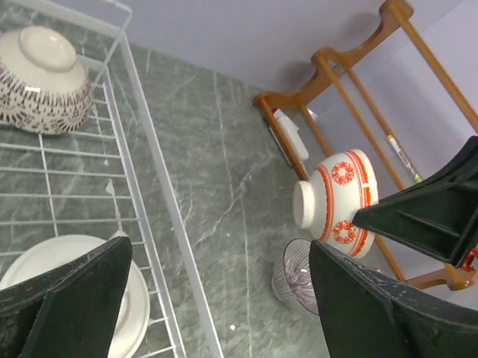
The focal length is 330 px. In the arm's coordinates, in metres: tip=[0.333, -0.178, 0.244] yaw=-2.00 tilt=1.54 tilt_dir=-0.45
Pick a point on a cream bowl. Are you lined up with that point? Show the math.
Cream bowl: pixel (38, 80)
Where the gripper would land, going straight down: (74, 352)
Gap right in the image ≈ -0.117 m
Gap up in the image ≈ 0.195 m
Image right, in the arm's axes = (cos(yaw), sin(yaw)) = (cos(-2.00), sin(-2.00)) = (-0.416, -0.909)
Image up, in the arm's axes = (-sin(yaw), cos(yaw)) = (0.909, -0.416)
Move = gap right × image right + gap up × image up = -0.117 × (-0.416, -0.909) + 0.195 × (0.909, -0.416) = (0.226, 0.025) m
Goal = tip + move = (0.333, -0.178) + (0.226, 0.025) = (0.559, -0.153) m
Distance to move = √(0.226² + 0.025²) = 0.227 m
Lined up (within 0.02 m)? 0.227 ≥ 0.02, so no
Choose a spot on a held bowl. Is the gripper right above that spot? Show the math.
Held bowl: pixel (337, 203)
Where the gripper would land, going straight down: (74, 352)
Gap right in the image ≈ 0.148 m
Gap up in the image ≈ 0.113 m
Image right, in the arm's axes = (cos(yaw), sin(yaw)) = (cos(-2.00), sin(-2.00)) = (-0.416, -0.909)
Image up, in the arm's axes = (-sin(yaw), cos(yaw)) = (0.909, -0.416)
Move = gap right × image right + gap up × image up = 0.148 × (-0.416, -0.909) + 0.113 × (0.909, -0.416) = (0.041, -0.182) m
Goal = tip + move = (0.333, -0.178) + (0.041, -0.182) = (0.374, -0.360) m
Distance to move = √(0.041² + (-0.182)²) = 0.187 m
Lined up (within 0.02 m)? 0.187 ≥ 0.02, so no
